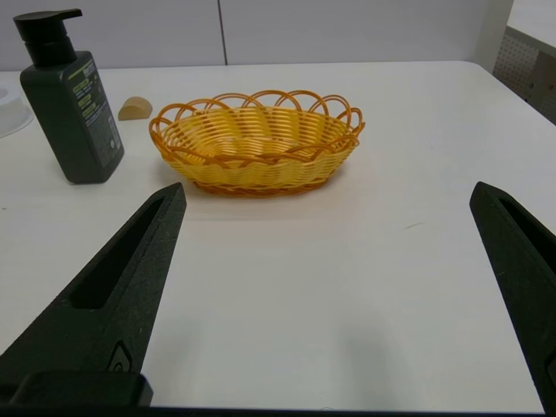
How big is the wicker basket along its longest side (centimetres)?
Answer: I'd put the wicker basket at 15.8 cm.
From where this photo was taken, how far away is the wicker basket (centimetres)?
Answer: 35.6 cm, roughly.
